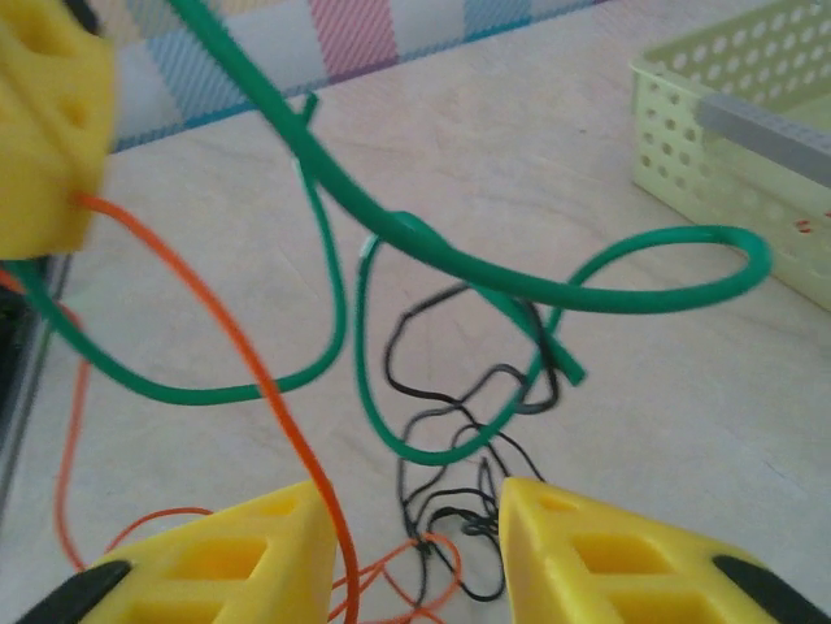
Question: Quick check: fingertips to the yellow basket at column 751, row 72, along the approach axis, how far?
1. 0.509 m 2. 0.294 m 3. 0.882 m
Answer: 2. 0.294 m

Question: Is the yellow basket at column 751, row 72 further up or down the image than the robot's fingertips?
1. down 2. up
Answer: 2. up

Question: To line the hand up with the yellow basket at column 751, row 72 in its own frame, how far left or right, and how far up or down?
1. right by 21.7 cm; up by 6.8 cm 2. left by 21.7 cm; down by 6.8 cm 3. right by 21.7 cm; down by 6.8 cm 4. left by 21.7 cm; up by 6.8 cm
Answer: 1. right by 21.7 cm; up by 6.8 cm

